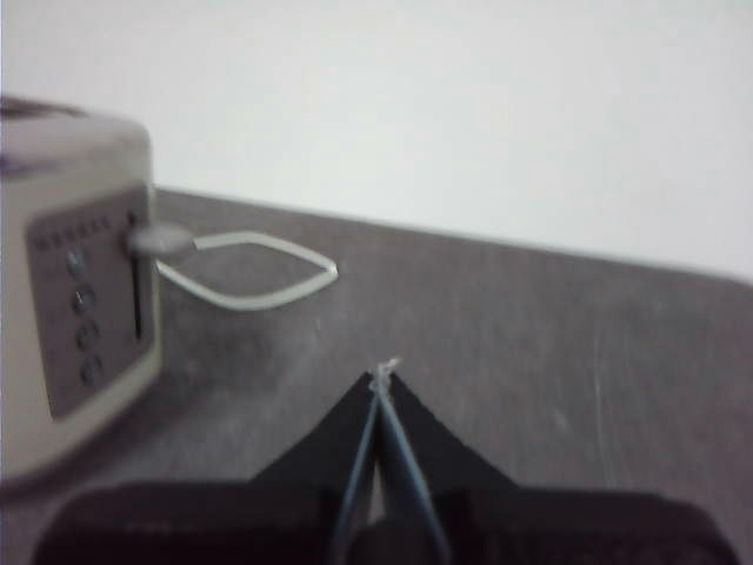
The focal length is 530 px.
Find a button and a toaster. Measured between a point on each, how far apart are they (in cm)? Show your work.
Button: pixel (85, 299), depth ≈ 26.3 cm
Toaster: pixel (79, 330), depth ≈ 26.3 cm
Difference in the image plane ≈ 1.5 cm
Depth difference = 26.3 − 26.3 = 0.0 cm
Straight-line distance = √(difference in the image plane² + depth difference²) = √(1.5² + 0.0²) = 1.5 cm
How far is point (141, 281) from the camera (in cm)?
30.3
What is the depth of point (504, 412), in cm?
39.0
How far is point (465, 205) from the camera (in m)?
0.740
